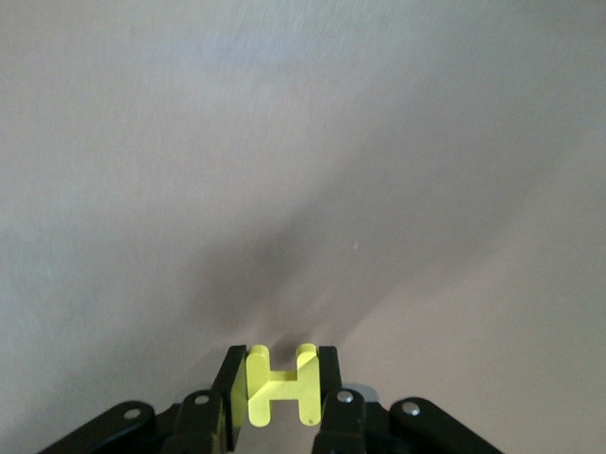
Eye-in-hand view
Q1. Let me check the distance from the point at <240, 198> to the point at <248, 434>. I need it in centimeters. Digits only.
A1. 11.9

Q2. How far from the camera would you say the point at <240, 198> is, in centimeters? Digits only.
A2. 16.9

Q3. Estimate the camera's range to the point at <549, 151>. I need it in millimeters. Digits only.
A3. 200

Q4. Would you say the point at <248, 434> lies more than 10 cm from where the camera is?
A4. yes

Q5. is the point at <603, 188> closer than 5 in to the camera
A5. no

